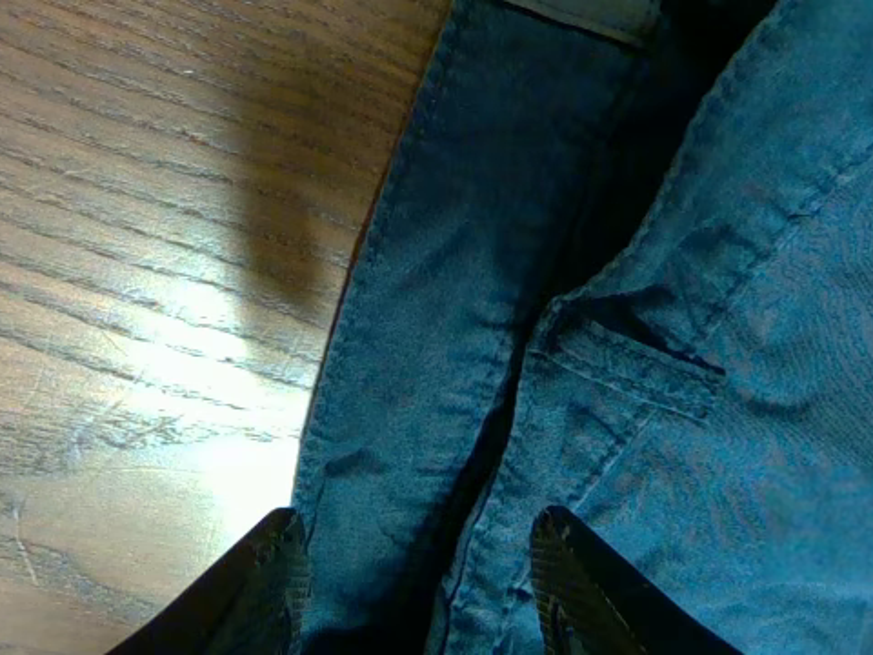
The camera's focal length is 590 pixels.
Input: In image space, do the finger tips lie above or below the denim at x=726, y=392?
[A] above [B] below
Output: [B]
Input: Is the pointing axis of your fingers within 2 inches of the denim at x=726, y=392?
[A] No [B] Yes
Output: [A]
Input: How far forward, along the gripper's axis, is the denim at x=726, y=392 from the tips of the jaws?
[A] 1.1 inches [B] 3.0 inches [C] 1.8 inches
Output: [C]
